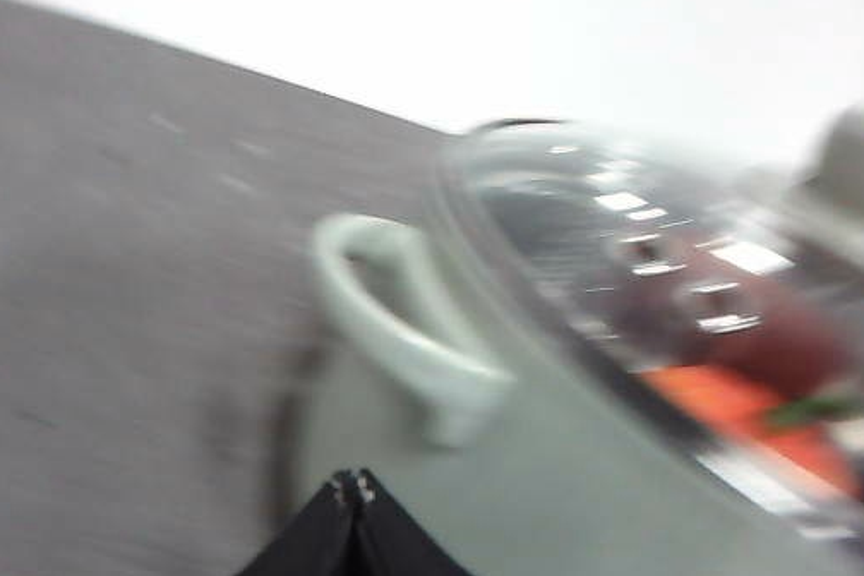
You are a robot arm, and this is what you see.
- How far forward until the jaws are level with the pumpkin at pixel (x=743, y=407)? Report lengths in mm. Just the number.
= 139
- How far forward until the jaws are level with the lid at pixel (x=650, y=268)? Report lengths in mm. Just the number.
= 194
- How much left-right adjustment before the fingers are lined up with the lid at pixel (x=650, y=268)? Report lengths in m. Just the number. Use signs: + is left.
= -0.117
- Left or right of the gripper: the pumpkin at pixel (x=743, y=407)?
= right
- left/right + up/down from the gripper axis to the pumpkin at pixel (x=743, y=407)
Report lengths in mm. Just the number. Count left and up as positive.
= [-133, -45]
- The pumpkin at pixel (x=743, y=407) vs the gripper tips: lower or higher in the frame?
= higher
